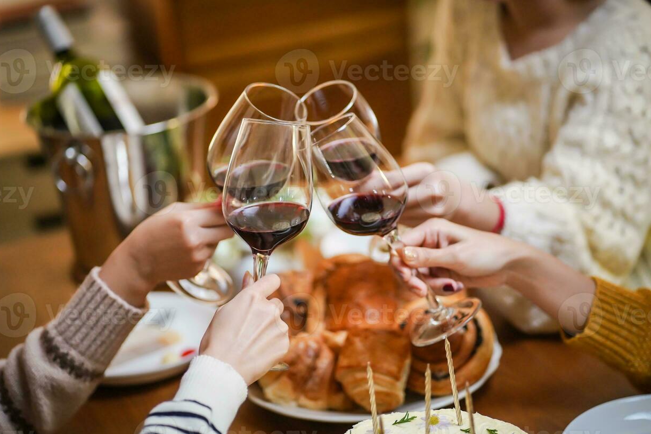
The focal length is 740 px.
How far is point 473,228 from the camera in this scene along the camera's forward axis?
1214mm

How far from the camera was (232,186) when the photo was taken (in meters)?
0.84

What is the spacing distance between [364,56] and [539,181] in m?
1.65

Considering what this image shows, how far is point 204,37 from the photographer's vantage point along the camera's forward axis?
104 inches

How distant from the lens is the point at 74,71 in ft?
5.11

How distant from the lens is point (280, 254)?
1.38 metres

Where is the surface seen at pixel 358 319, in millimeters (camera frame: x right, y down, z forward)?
(47, 144, 1041)

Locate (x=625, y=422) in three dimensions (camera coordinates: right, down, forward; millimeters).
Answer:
(355, 242, 869)

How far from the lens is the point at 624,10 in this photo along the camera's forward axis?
1.34 metres

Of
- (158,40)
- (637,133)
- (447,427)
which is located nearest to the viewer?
(447,427)

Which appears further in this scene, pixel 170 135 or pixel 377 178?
pixel 170 135

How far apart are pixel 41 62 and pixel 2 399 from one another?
1825mm

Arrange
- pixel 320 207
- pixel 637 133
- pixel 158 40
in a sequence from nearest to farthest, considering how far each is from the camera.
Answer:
pixel 637 133 → pixel 320 207 → pixel 158 40

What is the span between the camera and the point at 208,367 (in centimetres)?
75

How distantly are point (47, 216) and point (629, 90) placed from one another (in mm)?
1869

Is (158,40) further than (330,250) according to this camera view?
Yes

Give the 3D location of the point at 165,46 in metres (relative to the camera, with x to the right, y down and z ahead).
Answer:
(-0.56, -0.60, 2.60)

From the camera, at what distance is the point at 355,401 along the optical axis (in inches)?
37.9

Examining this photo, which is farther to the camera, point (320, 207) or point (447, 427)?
point (320, 207)

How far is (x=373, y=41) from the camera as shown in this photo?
115 inches

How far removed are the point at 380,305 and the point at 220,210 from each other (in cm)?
27

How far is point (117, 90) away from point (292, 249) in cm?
55

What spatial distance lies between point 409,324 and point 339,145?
28 cm
